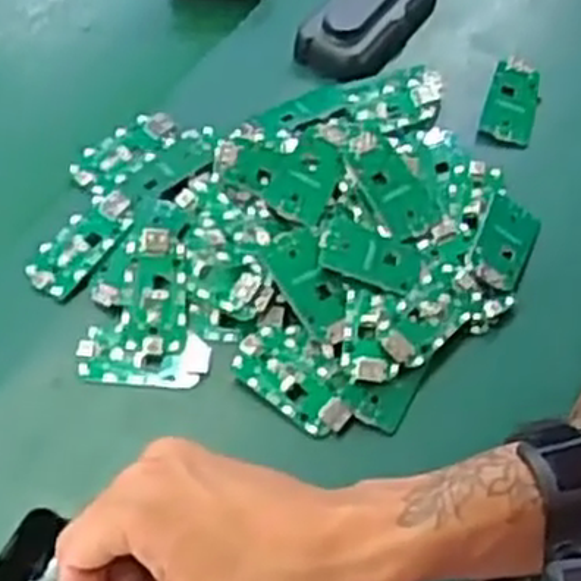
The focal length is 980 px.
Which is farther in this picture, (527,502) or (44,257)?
(44,257)

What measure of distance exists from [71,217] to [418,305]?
0.193 m

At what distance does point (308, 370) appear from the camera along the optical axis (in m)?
0.495

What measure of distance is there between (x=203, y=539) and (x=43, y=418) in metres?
0.177

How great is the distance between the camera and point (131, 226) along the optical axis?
1.735 feet

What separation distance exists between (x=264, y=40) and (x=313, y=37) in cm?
6.2

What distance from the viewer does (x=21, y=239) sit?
0.548 metres

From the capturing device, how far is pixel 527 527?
1.218ft

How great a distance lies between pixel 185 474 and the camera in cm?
35.5

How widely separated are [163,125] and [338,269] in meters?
0.147

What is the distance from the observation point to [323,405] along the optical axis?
1.595 ft

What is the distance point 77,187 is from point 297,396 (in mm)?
181

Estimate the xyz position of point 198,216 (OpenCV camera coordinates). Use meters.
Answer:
(-0.048, -0.039, 0.527)

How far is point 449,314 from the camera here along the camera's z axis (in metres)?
0.507

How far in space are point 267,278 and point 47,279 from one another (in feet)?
0.380

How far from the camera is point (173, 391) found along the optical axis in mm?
500

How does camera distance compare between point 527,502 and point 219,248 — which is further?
point 219,248

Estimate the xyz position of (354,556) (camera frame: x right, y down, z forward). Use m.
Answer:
(0.023, 0.096, 0.351)

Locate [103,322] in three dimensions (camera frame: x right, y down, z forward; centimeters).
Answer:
(-9.5, 1.7, 51.2)

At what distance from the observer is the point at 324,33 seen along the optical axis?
605 millimetres

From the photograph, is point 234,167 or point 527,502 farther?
point 234,167
